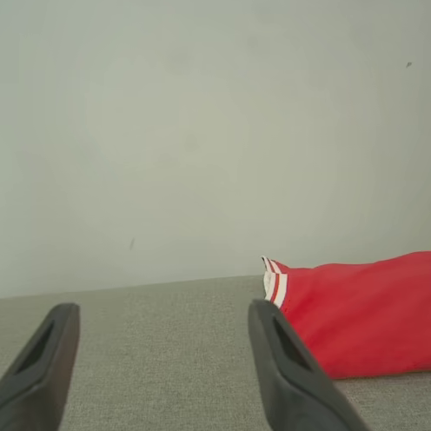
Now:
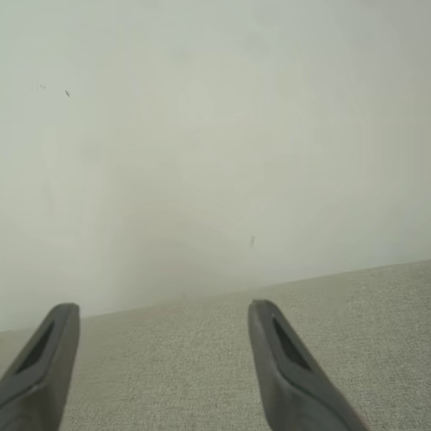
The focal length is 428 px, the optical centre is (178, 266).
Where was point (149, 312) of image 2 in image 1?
[21, 302]
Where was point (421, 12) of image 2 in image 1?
[278, 70]
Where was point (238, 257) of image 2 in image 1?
[117, 259]
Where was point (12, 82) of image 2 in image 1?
out of view
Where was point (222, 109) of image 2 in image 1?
[109, 124]
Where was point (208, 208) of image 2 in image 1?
[92, 212]
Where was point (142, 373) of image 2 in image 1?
[0, 352]
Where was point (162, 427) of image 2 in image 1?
hidden
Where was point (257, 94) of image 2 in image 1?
[141, 116]
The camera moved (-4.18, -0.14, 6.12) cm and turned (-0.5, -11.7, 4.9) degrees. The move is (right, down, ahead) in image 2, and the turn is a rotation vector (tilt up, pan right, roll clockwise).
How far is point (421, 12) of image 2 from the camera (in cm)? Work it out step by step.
Same point in image 1: (278, 70)
Lens distortion: too large to triangulate
Depth: about 42.1 cm
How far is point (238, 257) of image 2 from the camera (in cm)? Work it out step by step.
Same point in image 1: (117, 259)
Lens distortion: small
With the camera's turn undone = (117, 259) rotated by (0.5, 11.7, -4.9) degrees = (204, 257)
Disparity in x = 204 - 238 = -34 px
Pixels from centre = 204 - 178 = 26 px
Depth = (focal length * move right - pixels from centre * move ahead) / disparity = (428 * (-4.18) - 26 * 6.12) / (-34) = (-1789.04 - 159.12) / (-34) = -1948.16 / (-34) = 57.3 cm
